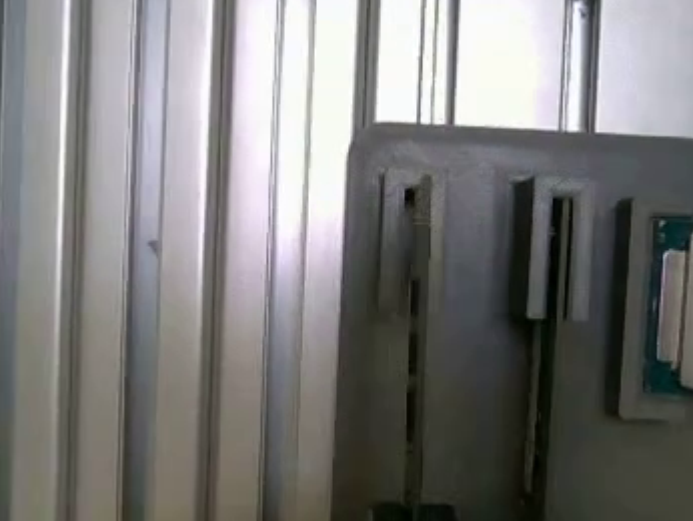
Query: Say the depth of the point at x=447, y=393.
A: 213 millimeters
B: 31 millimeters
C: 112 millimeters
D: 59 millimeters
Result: A
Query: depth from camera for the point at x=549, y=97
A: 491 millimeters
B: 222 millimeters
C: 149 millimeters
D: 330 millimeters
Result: B
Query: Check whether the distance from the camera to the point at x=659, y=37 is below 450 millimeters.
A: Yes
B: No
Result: A
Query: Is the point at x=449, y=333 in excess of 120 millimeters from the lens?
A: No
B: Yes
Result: B
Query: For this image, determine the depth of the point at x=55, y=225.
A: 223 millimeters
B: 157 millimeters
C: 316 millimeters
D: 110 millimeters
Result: A
